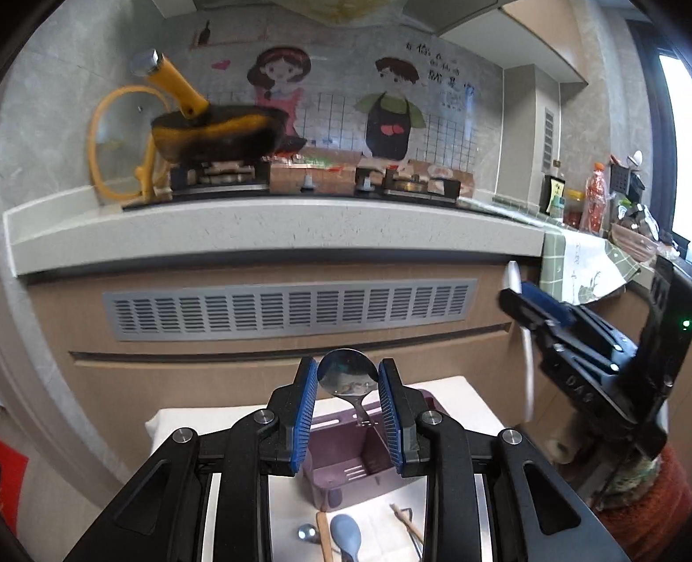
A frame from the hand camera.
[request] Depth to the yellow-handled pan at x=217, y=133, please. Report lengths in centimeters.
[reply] 37.3
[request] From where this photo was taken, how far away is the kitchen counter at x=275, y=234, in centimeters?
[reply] 28.9
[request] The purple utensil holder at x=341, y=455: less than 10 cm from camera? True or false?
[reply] False
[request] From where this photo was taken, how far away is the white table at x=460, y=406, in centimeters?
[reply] 43.3
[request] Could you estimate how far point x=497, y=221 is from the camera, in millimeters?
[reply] 363
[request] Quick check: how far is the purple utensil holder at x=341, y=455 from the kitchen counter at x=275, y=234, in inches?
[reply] 11.5
